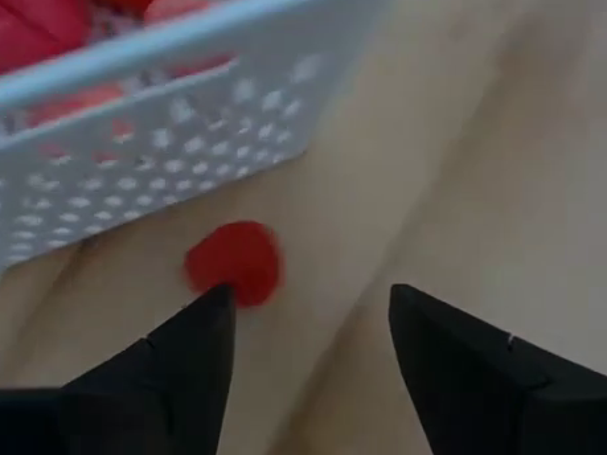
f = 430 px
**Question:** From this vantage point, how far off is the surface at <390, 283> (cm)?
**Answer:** Around 13.5 centimeters.

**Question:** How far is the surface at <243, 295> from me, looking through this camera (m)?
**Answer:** Around 0.126 meters.

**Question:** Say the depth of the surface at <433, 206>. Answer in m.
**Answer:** Around 0.143 meters.

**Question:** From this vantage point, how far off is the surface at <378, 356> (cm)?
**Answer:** Around 12.9 centimeters.

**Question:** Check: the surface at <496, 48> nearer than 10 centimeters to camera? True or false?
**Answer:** False.

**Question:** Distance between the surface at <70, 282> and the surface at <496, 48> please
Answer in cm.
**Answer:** Around 16.5 centimeters.

